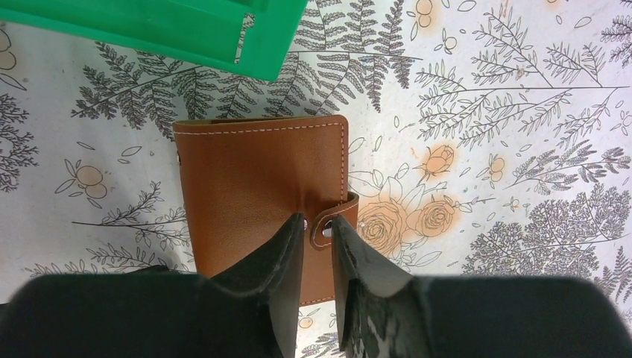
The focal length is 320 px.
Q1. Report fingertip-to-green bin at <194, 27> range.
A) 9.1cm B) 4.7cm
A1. A

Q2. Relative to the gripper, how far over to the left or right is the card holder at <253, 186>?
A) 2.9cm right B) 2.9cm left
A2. B

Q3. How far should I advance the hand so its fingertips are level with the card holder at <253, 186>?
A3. 1.0cm

